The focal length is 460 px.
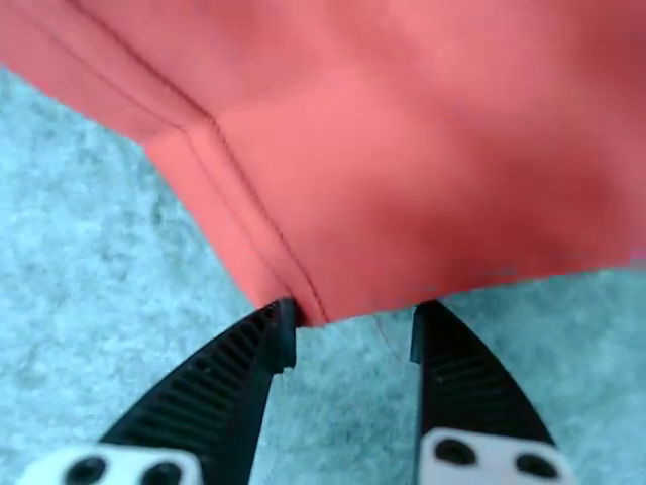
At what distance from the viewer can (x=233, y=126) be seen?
0.376 feet

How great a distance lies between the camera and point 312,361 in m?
0.143

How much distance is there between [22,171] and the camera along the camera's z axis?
11.3cm

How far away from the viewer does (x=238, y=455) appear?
0.090 m

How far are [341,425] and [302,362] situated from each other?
28 millimetres

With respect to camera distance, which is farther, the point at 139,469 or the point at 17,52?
the point at 17,52

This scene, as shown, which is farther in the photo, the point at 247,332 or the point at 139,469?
the point at 247,332

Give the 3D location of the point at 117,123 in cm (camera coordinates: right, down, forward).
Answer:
(-4.7, -2.7, 11.1)

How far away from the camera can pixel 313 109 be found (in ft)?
0.368

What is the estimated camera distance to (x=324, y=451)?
0.157 meters

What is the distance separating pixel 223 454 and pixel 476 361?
0.182ft

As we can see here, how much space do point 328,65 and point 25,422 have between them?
145 mm

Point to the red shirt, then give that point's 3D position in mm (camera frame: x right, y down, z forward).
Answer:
(404,153), at (23, -21, 116)

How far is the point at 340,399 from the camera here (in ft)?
0.487

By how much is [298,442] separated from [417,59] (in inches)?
4.88

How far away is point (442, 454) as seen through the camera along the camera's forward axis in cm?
7.5

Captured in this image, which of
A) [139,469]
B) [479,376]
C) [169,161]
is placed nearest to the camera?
[139,469]

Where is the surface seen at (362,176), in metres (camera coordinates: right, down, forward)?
(0.013, -0.015, 0.119)
